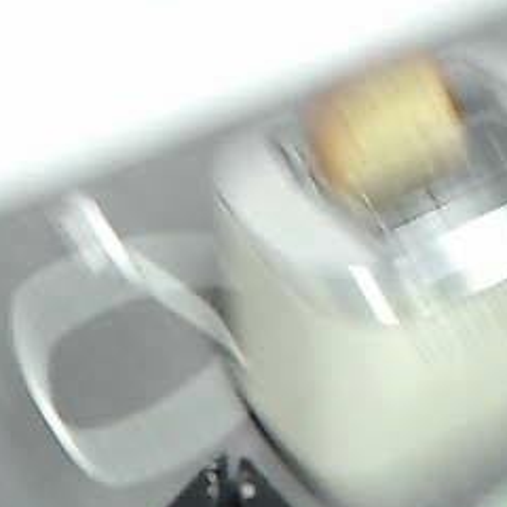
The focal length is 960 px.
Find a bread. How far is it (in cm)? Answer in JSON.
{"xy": [385, 132], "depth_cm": 57.1}
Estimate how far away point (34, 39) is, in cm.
85.0
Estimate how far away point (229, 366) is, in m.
0.716
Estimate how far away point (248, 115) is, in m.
0.970
